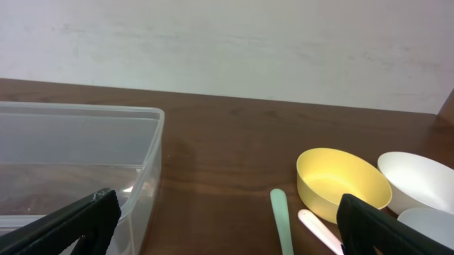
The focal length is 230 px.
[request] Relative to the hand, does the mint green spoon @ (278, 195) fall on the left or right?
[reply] Right.
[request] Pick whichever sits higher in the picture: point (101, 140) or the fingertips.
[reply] Point (101, 140).
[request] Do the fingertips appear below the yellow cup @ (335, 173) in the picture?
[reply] Yep.
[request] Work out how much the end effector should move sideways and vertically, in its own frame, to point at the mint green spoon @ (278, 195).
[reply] 7.4 centimetres right, then 15.0 centimetres down.
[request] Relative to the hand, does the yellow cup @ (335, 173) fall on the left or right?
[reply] Right.
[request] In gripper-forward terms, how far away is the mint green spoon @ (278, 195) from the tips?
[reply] 18.1 centimetres.
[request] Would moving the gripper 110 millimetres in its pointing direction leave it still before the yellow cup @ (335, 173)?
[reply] Yep.
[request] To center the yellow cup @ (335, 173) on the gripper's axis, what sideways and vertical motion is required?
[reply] 17.1 centimetres right, then 14.6 centimetres down.
